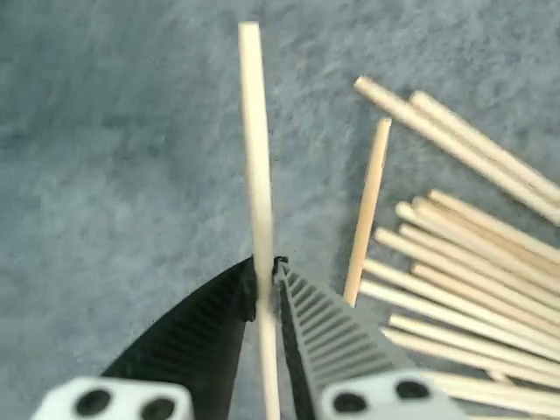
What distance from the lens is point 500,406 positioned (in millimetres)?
186

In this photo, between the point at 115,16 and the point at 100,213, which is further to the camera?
the point at 100,213

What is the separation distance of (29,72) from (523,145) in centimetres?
18.8

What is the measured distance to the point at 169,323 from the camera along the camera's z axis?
9.7 centimetres

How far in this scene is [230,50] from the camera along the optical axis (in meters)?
0.14

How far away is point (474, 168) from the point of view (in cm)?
15.1

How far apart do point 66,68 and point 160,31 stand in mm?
40

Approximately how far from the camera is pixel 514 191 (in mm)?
152

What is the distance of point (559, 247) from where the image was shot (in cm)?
16.0

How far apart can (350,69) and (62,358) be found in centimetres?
19.5

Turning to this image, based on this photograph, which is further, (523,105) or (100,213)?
(100,213)

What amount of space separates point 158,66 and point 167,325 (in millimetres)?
97

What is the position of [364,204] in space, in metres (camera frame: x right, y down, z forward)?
(0.034, -0.002, 0.158)

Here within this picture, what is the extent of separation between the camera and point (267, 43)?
140 millimetres

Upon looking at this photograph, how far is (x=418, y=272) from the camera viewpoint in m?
0.17

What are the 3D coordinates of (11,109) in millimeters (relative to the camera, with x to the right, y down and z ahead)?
(-106, -39, 157)

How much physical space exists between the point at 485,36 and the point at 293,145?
0.07m

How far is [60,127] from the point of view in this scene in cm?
15.8

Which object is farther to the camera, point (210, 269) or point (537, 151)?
point (210, 269)

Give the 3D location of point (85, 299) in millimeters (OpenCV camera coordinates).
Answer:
(-92, 43, 188)

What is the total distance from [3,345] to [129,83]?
0.15 metres
